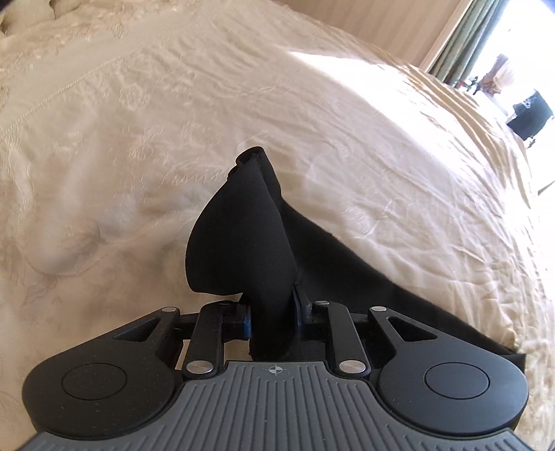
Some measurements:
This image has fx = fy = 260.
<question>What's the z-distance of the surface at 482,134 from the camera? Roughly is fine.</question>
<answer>72 centimetres.</answer>
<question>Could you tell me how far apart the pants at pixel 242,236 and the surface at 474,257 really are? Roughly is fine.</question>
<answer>40 centimetres.</answer>
